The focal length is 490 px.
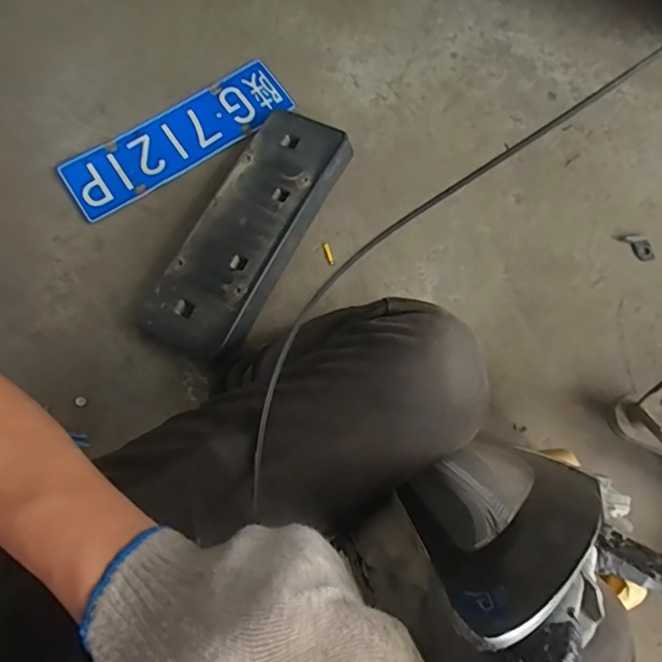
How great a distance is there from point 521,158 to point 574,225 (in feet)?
0.529

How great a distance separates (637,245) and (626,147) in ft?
0.679

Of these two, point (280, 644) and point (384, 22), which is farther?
point (384, 22)

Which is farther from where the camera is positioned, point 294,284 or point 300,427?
point 294,284

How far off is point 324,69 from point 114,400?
28.96 inches

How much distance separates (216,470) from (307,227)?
0.595 meters

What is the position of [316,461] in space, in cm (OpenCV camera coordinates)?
(-0.9, 8.3, 31.0)

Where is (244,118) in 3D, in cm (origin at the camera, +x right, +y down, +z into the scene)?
(-16.8, -41.5, 94.7)

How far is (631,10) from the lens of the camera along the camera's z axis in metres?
1.017

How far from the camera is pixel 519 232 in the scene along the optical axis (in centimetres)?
85.2

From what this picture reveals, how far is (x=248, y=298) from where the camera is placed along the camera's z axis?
30.33 inches

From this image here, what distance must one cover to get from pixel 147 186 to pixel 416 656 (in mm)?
893

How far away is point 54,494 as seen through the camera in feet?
0.768

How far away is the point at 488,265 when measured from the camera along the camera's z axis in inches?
32.96

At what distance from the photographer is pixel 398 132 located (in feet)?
2.982

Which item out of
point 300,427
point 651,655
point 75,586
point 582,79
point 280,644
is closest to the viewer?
point 280,644

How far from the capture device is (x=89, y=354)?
2.626 ft

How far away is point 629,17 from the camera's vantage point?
3.325 ft

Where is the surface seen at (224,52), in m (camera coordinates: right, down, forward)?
(-0.229, -0.599, 1.044)

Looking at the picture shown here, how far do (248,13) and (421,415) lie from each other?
1.048m

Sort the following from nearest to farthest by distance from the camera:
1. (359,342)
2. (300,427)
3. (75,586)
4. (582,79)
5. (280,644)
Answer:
(280,644) < (75,586) < (300,427) < (359,342) < (582,79)

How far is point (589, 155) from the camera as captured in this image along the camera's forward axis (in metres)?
0.903

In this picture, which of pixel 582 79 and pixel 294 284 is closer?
pixel 294 284
